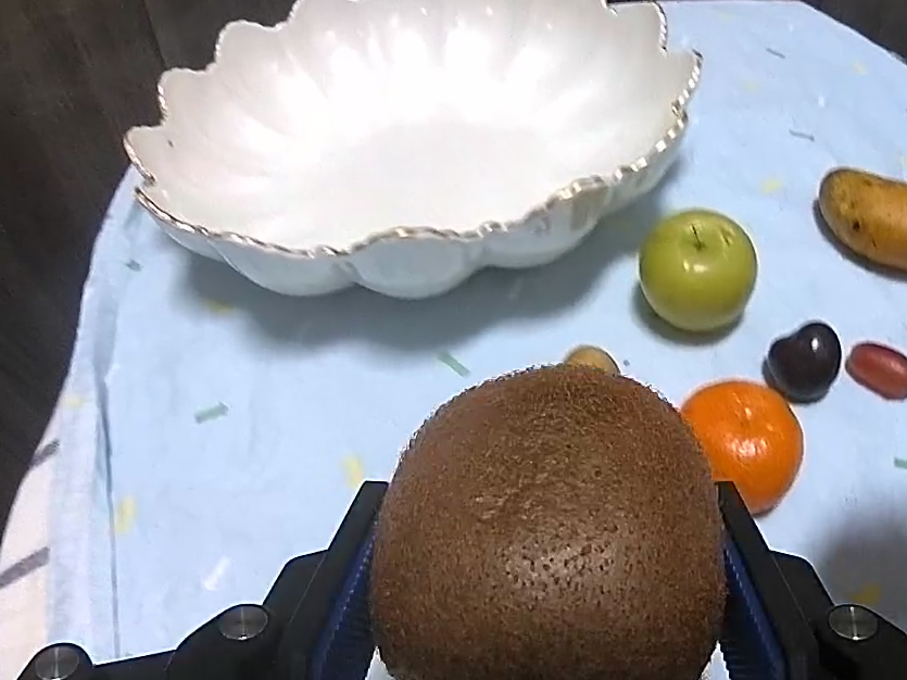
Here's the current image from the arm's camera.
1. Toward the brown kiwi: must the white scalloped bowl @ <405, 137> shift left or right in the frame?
right
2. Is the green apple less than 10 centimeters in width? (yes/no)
yes
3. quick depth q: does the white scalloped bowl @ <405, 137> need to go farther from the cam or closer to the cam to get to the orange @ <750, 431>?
closer
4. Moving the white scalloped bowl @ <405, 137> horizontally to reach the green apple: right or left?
right
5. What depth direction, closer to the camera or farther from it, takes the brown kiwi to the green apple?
farther
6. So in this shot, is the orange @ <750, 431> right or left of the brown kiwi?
right
